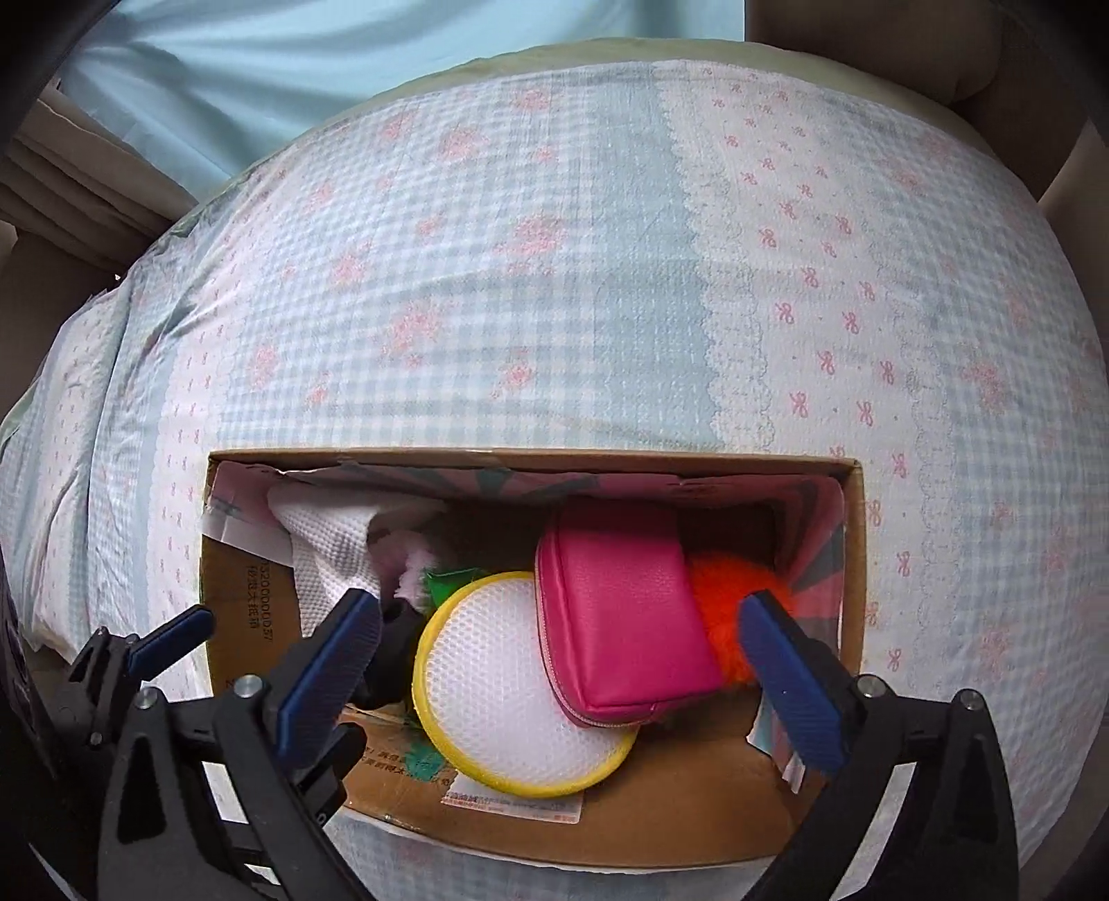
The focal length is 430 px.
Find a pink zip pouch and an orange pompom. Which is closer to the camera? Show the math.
Pink zip pouch: at (622, 633), depth ~ 15.2 cm
Orange pompom: at (721, 576), depth ~ 17.3 cm
Depths: 15.2 < 17.3
Closer: pink zip pouch
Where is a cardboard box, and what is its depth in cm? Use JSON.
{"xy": [694, 795], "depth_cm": 15.1}
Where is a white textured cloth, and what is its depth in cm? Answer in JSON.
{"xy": [333, 524], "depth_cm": 19.2}
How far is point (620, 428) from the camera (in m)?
0.241
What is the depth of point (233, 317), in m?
0.346
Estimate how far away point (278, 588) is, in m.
0.228
